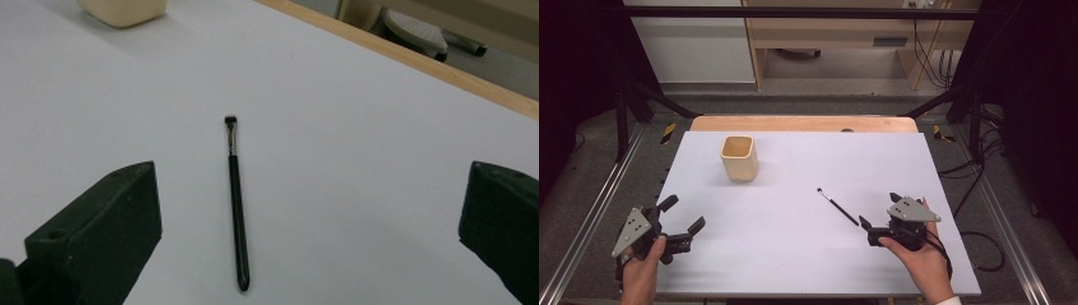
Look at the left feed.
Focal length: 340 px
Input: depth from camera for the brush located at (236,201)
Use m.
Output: Somewhere near 0.228 metres.
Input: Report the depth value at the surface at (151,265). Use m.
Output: Estimated at 0.192 metres.
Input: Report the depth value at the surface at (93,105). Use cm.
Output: The surface at (93,105) sits about 28.4 centimetres away.
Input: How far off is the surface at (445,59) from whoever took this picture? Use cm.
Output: Close to 177.2 centimetres.
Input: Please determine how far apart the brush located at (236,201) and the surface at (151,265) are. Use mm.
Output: ~66 millimetres
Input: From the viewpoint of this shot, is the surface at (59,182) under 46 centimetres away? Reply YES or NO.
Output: YES
